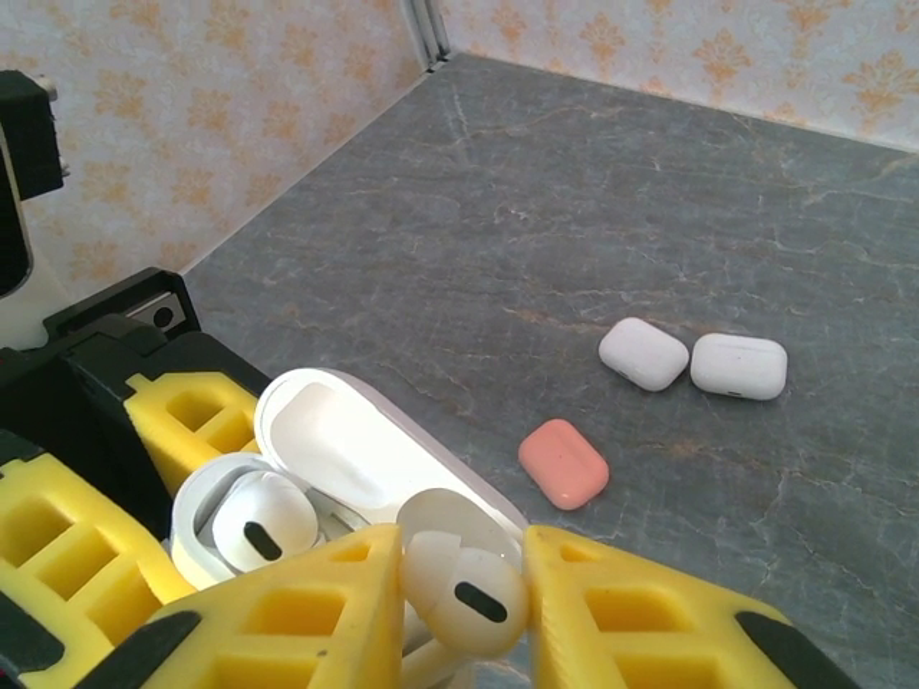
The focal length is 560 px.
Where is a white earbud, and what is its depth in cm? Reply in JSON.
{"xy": [266, 523], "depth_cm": 8.7}
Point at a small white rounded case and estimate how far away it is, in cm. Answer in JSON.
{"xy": [733, 365], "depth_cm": 37.8}
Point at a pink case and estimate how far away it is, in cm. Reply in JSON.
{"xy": [563, 462], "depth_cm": 36.9}
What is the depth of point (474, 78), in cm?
72.8
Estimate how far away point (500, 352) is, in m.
0.46
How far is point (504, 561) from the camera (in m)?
0.09
